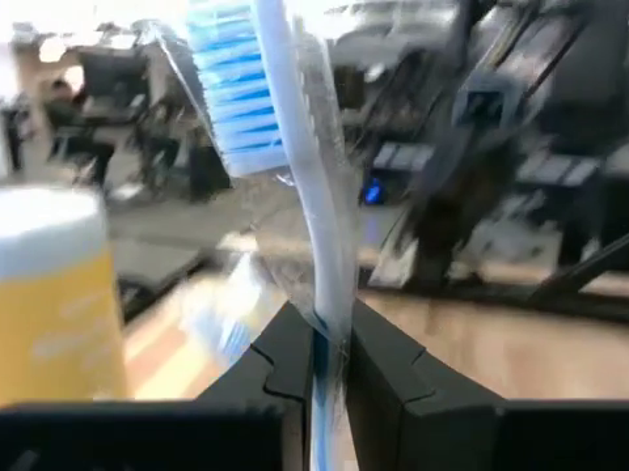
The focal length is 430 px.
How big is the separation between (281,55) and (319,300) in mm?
47

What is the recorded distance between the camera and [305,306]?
0.09m

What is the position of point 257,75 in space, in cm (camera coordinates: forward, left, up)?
(7.6, 1.0, 2.9)

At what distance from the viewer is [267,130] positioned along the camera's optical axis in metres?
0.08

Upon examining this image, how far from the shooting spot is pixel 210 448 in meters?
0.04

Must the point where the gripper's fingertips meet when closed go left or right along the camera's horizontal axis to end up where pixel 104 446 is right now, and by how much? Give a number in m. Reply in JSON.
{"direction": "left", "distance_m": 0.020}

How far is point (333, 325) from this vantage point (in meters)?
0.09

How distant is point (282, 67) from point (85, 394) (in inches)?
10.31

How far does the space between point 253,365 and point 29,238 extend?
20.8 cm

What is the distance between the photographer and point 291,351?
0.07 metres

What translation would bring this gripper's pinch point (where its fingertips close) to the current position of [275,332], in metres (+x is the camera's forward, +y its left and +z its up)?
(-0.028, 0.010, 0.001)

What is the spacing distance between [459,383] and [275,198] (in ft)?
0.15

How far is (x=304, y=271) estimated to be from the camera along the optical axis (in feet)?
0.28

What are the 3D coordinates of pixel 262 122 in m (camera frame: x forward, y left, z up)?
(0.078, 0.010, 0.021)

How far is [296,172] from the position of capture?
8.0 cm

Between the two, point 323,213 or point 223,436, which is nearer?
point 223,436

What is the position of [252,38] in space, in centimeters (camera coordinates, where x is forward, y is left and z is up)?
(7.6, 1.1, 3.6)

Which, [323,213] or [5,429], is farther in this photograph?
[323,213]

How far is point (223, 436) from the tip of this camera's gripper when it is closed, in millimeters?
76

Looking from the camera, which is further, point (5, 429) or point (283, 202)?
point (283, 202)

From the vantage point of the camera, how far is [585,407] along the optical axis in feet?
0.12

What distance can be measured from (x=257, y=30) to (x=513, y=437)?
72mm

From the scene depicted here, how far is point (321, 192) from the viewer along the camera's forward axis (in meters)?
0.08
